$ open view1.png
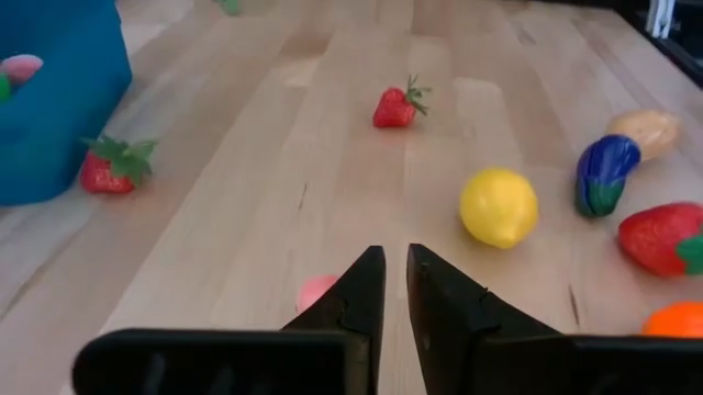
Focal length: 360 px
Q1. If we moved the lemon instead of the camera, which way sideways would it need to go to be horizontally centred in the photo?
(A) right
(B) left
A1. (B)

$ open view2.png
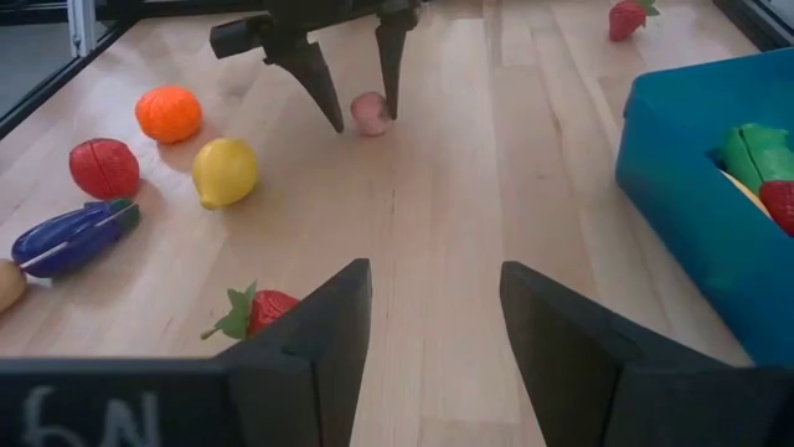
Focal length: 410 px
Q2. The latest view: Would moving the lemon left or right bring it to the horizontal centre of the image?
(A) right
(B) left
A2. (A)

